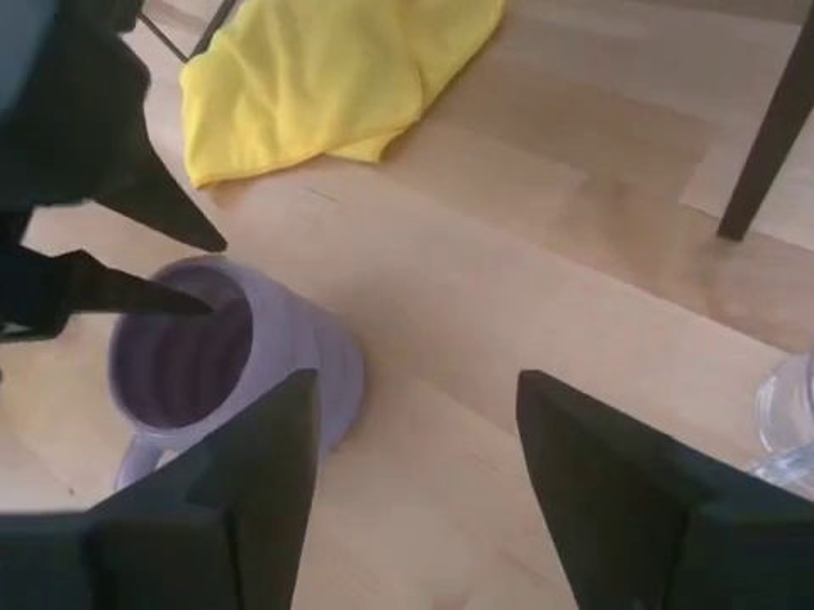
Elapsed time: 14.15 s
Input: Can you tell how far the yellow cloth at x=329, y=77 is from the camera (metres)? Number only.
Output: 0.355
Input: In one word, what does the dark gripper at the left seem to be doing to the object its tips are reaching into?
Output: Grasping
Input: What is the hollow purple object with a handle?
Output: It is a mug.
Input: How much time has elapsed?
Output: The elapsed time is 14.15 seconds.
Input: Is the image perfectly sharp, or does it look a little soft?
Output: The image looks a little soft rather than perfectly sharp.
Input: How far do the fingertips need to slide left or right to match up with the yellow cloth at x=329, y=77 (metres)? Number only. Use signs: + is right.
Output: -0.045
